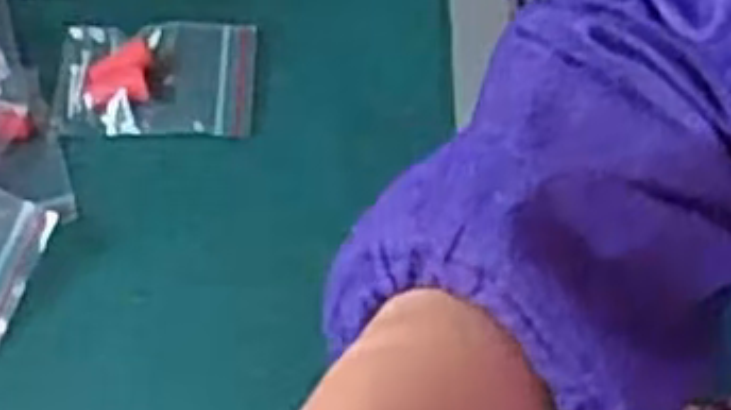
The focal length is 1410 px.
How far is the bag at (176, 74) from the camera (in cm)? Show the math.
Edges: (58, 79), (255, 79)
Real span ≈ 6.7 cm
Span in pixels = 255 - 58 = 197 px
Distance = focal length · real span / span in pixels = 1410 · 6.7 / 197 = 48.0 cm
